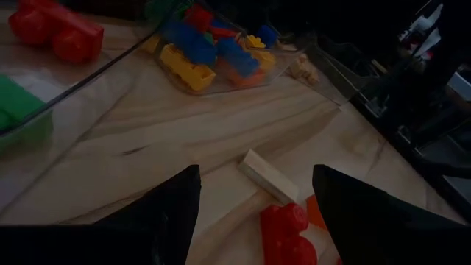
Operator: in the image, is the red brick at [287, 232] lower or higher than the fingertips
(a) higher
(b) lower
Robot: b
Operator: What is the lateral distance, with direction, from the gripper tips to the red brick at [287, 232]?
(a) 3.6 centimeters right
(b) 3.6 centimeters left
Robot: a
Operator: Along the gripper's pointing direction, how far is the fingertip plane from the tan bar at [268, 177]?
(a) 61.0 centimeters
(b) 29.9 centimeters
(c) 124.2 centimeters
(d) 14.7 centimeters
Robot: d
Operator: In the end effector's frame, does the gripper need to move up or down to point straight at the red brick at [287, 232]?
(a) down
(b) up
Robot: a
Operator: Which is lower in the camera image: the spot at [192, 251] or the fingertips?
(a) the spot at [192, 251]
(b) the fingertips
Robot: a
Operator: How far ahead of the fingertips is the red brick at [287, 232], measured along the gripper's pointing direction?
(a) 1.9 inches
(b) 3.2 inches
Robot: b
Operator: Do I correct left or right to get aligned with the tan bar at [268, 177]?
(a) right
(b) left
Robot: a
